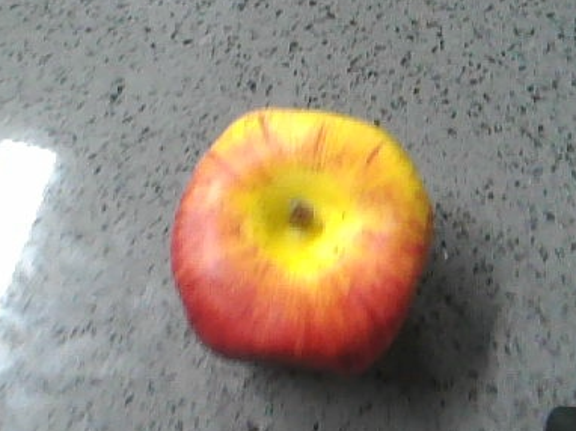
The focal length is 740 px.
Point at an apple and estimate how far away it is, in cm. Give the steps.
Position in the image: (302, 234)
Edge pixels: (175, 220), (427, 255)
Apparent span = √((427 − 175)² + (255 − 220)²) = 254 px
Real span ≈ 6.2 cm
Distance from the camera = focal length × real span ÷ apparent span = 740 × 6.2 ÷ 254 = 18.1 cm
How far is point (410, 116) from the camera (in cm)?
25.6
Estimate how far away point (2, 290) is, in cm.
24.1
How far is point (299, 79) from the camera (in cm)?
26.1
